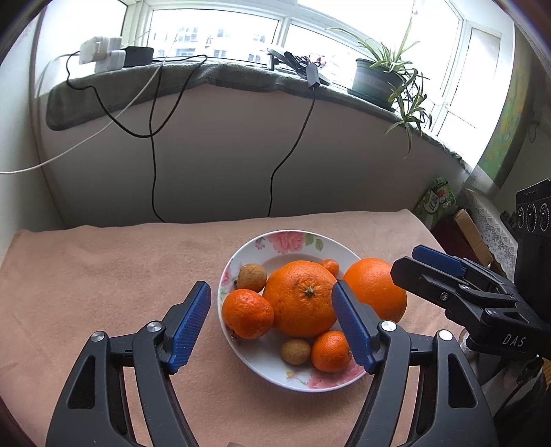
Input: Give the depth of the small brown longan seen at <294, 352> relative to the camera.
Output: approximately 14.8 cm
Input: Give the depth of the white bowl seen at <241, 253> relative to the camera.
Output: approximately 21.1 cm
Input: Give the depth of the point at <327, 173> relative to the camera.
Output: approximately 46.8 cm
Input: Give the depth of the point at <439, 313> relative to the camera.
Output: approximately 23.5 cm
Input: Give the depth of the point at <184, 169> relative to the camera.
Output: approximately 34.5 cm
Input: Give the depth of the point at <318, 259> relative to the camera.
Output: approximately 24.9 cm
